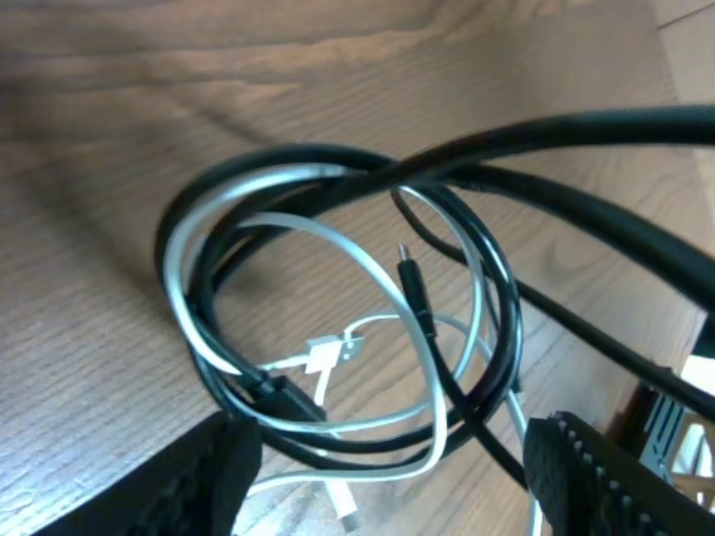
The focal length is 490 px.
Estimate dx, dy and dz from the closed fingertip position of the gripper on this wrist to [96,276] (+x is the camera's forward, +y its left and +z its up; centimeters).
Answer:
(10.2, 10.8, 3.1)

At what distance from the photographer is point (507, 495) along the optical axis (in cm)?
33.5

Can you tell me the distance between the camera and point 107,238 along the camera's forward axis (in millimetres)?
201

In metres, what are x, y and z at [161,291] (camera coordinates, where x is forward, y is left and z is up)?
(0.211, 0.082, -0.010)

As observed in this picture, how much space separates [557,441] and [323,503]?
0.190m

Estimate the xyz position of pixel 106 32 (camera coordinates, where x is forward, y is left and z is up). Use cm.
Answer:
(20.9, 10.4, 9.9)

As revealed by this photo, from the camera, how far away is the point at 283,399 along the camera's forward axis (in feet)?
0.572

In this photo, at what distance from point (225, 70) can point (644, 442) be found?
0.452 metres

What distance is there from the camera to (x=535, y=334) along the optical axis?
377mm

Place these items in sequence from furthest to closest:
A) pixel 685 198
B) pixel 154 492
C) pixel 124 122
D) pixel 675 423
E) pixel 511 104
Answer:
pixel 685 198 → pixel 675 423 → pixel 511 104 → pixel 124 122 → pixel 154 492

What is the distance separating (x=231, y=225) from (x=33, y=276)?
0.291 feet

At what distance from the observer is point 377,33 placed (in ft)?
1.001

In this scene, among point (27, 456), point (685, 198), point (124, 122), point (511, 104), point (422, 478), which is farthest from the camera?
point (685, 198)

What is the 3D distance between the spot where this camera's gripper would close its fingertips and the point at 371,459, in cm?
18.8

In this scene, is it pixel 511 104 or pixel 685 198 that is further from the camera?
pixel 685 198

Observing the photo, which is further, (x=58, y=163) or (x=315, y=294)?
(x=315, y=294)

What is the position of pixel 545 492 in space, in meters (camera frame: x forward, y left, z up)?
(0.092, -0.037, -0.044)

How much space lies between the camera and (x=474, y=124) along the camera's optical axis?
35.6 cm

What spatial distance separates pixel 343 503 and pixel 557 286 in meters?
0.259

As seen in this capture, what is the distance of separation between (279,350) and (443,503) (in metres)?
0.151

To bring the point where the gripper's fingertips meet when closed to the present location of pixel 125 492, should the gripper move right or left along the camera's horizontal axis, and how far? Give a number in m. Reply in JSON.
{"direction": "left", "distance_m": 0.037}

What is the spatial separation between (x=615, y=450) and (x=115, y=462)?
186 mm

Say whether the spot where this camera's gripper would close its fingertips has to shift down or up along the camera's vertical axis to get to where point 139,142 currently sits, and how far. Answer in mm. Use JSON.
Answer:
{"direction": "up", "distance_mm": 87}

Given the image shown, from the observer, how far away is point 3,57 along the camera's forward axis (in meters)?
0.187

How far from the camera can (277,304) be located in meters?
0.243

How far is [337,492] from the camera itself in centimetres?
25.1
